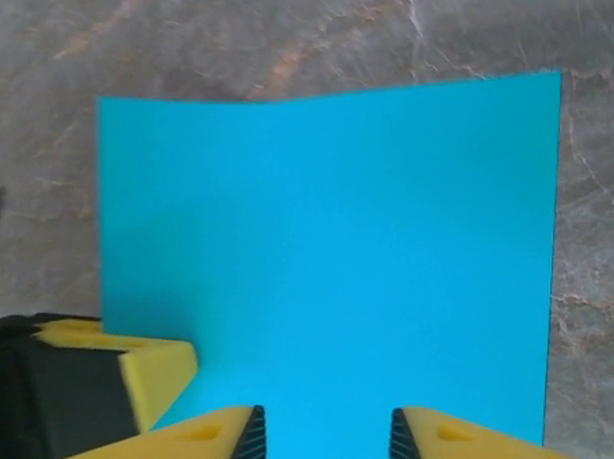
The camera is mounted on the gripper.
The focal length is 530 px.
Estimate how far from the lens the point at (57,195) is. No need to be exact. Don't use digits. Thirty-three centimetres
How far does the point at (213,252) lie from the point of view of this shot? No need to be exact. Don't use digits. Twenty-three centimetres
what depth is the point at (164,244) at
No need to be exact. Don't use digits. Twenty-four centimetres
